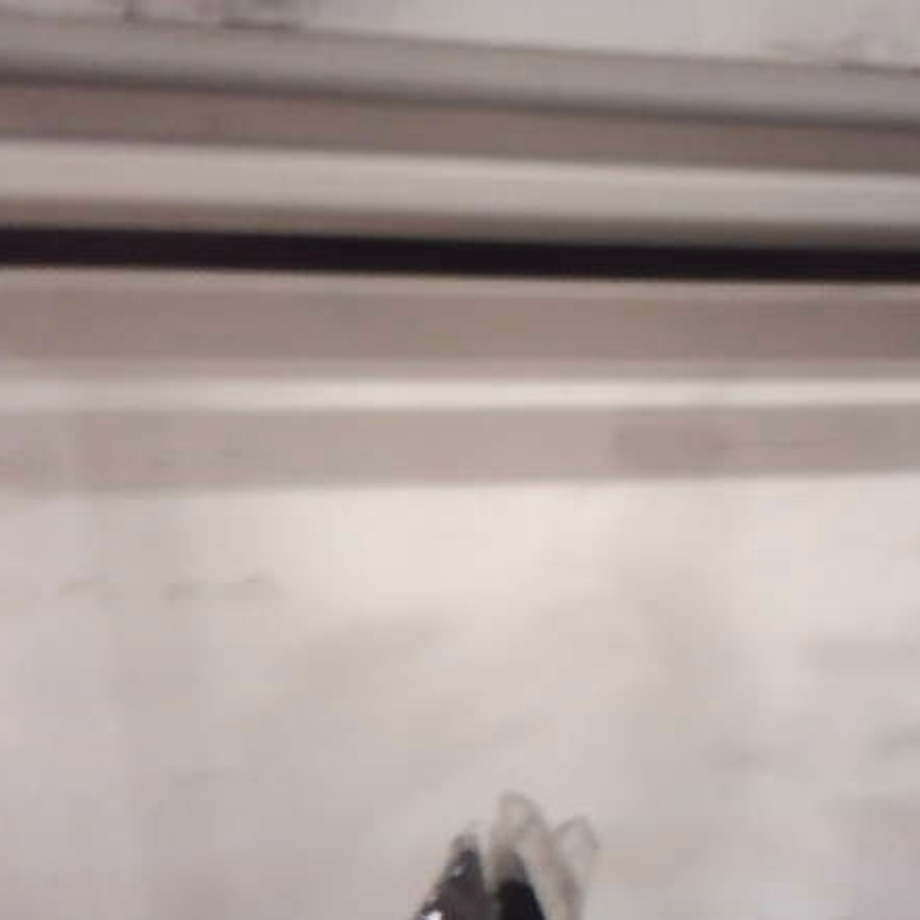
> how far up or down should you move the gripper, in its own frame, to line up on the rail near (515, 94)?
6.1 inches up.
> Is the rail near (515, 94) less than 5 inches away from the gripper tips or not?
No.
